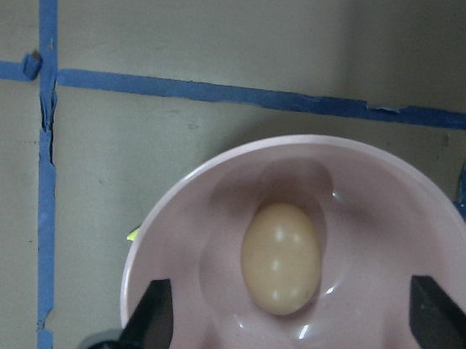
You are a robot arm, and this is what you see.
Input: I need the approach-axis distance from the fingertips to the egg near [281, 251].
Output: 3.4 centimetres.
